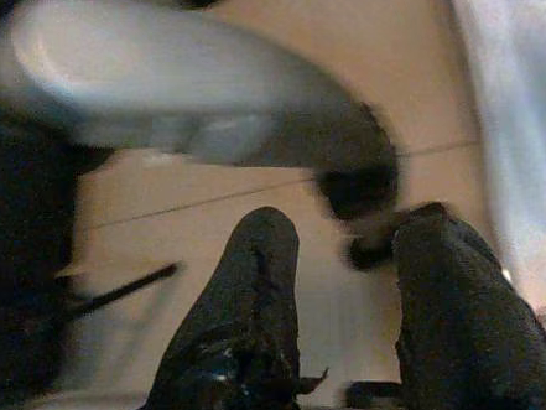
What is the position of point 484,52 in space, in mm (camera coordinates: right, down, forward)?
(109, -78, 251)

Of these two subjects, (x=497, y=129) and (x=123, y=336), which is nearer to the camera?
(x=497, y=129)

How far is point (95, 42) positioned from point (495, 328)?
26.7cm

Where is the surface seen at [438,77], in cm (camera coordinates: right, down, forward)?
(29.1, -22.2, 86.0)

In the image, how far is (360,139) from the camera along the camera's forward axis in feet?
1.476

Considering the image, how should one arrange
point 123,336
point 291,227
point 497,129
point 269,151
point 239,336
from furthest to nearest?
point 123,336
point 269,151
point 497,129
point 291,227
point 239,336

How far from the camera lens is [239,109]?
0.322 metres

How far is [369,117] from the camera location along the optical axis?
1.528 feet

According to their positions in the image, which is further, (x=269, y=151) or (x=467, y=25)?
(x=269, y=151)

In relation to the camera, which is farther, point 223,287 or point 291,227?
point 291,227

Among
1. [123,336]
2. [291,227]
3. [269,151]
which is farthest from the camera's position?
[123,336]

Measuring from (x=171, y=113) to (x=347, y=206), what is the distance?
280mm

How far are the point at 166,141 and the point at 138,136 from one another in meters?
0.019

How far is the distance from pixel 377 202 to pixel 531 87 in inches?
12.26

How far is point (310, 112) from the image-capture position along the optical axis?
0.365 metres

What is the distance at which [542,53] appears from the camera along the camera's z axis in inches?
8.42

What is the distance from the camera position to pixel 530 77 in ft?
0.720

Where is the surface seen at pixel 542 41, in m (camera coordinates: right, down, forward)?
(0.120, -0.073, 0.215)

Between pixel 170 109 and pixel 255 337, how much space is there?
0.818 feet

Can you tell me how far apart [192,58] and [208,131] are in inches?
1.86

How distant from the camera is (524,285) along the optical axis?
0.214 metres

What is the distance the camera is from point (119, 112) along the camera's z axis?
28.5 cm

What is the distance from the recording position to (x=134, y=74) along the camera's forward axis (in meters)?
0.283
